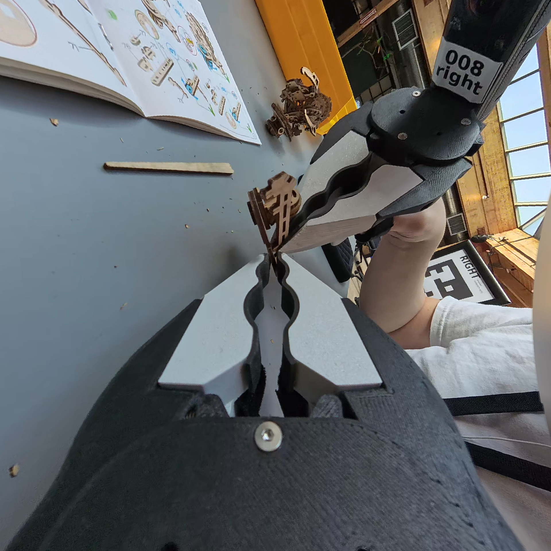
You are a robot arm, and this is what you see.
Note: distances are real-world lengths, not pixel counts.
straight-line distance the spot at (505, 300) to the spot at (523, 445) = 64 centimetres.
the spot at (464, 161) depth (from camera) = 15 centimetres.
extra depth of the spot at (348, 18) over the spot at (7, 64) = 469 centimetres.
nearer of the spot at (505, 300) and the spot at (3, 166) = The spot at (3, 166).
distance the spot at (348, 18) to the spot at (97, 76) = 717 centimetres.
